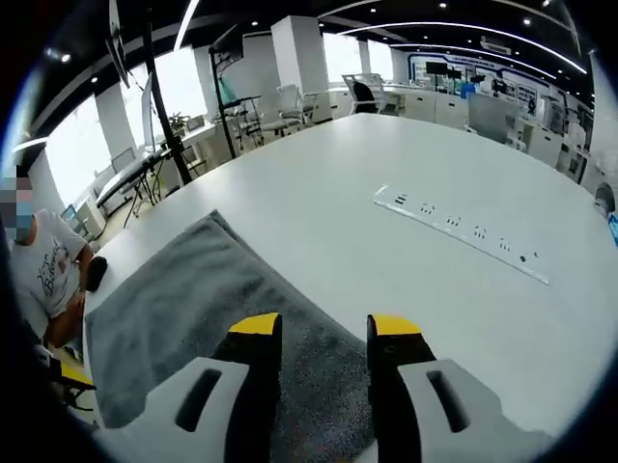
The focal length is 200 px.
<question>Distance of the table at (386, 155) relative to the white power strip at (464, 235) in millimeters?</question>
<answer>266</answer>
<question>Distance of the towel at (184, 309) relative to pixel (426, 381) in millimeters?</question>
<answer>235</answer>
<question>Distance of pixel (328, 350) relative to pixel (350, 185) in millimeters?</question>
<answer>257</answer>
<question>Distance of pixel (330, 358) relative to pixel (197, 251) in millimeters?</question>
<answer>227</answer>
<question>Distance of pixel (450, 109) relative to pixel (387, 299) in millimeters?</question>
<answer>2424</answer>
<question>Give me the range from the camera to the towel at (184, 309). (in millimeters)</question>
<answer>179</answer>
